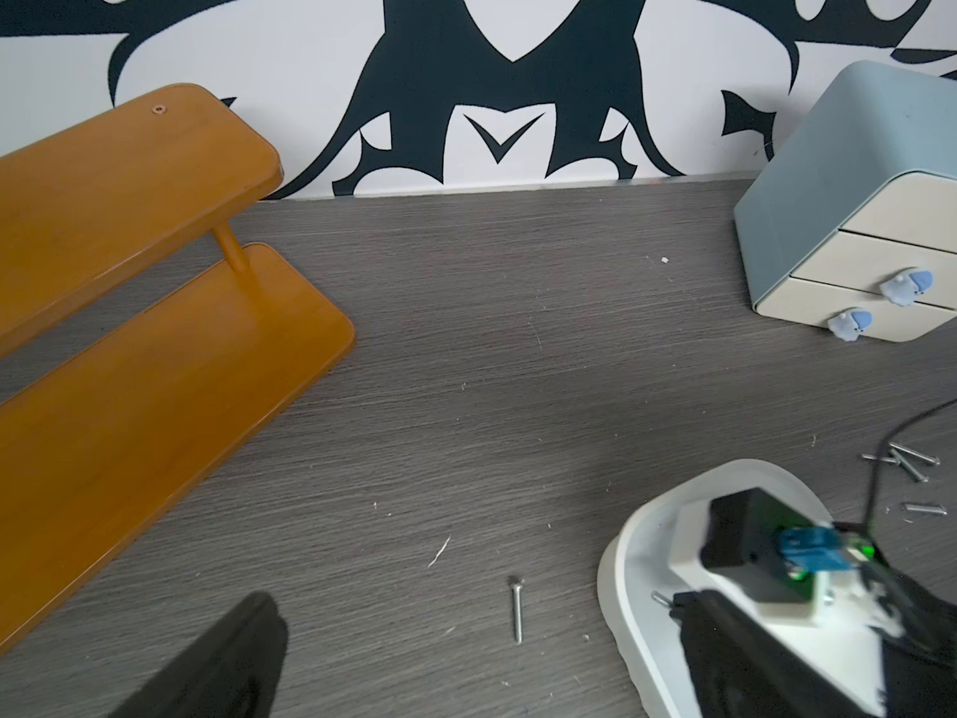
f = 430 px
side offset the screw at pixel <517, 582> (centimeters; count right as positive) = 3.2
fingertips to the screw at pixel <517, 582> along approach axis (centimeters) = 14.7
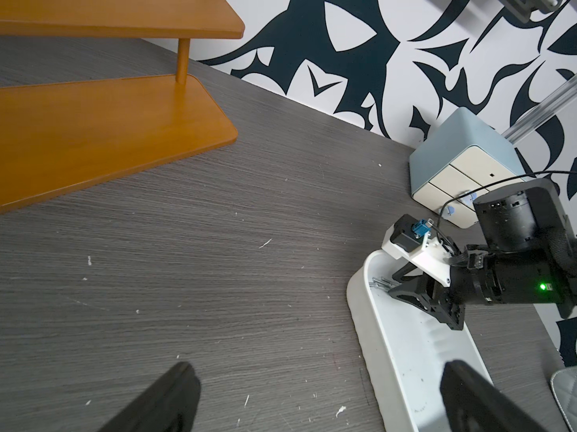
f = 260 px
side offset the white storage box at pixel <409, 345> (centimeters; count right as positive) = 14.5
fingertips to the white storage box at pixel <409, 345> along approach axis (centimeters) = 22.0
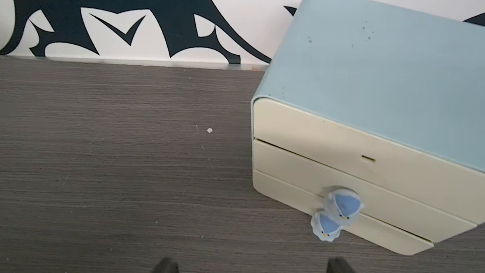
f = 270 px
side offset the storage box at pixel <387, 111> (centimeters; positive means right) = 8.2
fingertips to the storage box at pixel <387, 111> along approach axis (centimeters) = 9.4
